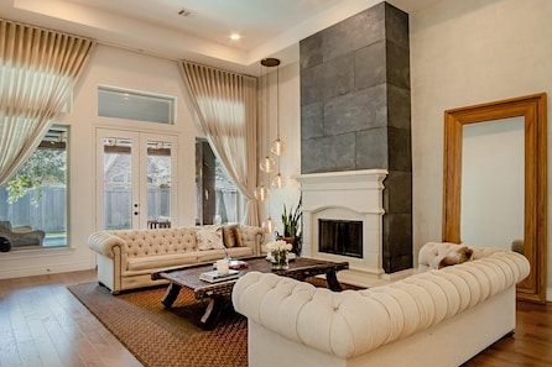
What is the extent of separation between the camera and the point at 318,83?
6037 millimetres

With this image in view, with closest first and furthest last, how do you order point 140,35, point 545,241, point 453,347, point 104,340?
point 453,347 < point 104,340 < point 545,241 < point 140,35

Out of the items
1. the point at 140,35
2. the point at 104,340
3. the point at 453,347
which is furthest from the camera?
the point at 140,35

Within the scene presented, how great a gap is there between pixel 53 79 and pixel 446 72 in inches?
225

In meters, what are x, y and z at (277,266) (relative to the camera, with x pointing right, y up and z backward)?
(0.02, -0.92, -4.34)

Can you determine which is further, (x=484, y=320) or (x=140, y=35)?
(x=140, y=35)

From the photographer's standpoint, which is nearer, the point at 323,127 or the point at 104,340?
the point at 104,340

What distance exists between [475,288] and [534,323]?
5.34 ft

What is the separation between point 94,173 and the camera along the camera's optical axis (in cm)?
641

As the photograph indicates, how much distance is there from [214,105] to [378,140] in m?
3.65

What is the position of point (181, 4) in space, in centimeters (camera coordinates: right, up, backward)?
(-138, 262, -567)

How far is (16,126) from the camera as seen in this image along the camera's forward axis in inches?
221

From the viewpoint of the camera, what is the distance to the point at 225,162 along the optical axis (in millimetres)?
7701

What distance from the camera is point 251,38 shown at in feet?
22.8

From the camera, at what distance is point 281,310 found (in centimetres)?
207

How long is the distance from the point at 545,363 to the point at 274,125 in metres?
6.11

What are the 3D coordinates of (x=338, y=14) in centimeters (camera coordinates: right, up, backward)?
(92, 250, -571)

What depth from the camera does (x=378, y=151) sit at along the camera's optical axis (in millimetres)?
5243

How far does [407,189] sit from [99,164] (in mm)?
4912

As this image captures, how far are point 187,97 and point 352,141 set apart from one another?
352 cm

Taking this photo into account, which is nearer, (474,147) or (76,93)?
(474,147)

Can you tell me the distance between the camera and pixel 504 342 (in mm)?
3143

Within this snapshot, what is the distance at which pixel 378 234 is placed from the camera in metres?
5.17
